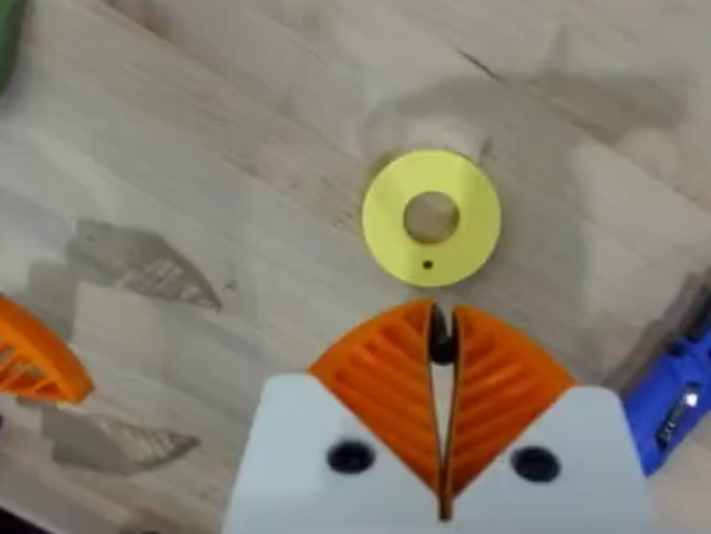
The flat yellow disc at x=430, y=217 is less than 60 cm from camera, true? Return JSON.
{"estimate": true}

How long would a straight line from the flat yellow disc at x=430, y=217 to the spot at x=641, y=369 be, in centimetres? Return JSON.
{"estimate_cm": 18.6}

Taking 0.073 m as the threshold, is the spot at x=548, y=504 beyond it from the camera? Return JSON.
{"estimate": true}

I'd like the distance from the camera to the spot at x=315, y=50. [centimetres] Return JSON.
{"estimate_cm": 40.5}

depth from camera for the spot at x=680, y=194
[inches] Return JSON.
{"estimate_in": 16.0}

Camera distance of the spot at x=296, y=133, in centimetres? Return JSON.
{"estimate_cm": 41.8}

